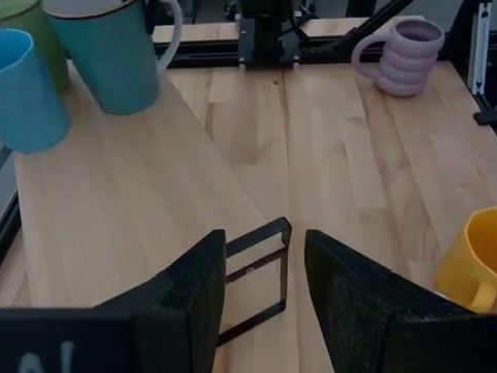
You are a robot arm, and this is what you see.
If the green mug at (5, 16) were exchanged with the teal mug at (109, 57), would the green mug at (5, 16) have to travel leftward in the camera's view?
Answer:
no
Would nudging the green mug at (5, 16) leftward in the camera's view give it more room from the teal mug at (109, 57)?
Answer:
yes
